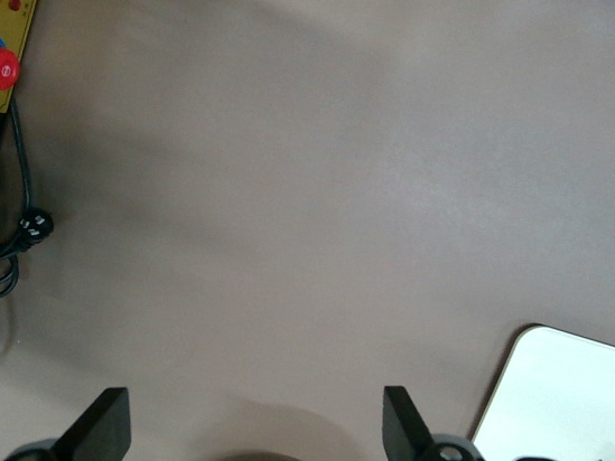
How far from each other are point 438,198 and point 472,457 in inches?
16.92

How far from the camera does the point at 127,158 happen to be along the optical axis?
19.76 inches

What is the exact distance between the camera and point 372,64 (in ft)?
1.58

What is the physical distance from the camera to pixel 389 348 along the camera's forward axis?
0.53m

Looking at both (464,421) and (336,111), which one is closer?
(336,111)

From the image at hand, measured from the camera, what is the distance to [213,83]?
48.8 centimetres

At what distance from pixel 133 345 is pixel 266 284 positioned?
0.18 meters

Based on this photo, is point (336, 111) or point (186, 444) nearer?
point (336, 111)

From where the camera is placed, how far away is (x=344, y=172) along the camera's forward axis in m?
0.50

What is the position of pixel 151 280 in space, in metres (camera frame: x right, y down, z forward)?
(-0.189, 0.061, 0.525)

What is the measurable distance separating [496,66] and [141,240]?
0.45m

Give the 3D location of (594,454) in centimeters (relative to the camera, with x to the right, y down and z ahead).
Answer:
(36.0, 28.2, 53.7)

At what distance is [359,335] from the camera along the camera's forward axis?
52.8 cm

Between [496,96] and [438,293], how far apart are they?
233mm

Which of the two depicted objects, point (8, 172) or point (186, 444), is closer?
point (8, 172)

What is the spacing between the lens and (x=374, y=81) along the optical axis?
483 mm

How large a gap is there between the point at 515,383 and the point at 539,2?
43.5cm

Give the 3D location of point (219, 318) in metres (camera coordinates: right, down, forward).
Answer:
(-0.108, 0.108, 0.530)

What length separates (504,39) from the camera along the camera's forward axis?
18.59 inches

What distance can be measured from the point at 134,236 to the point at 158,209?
0.04m

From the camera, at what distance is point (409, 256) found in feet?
1.68
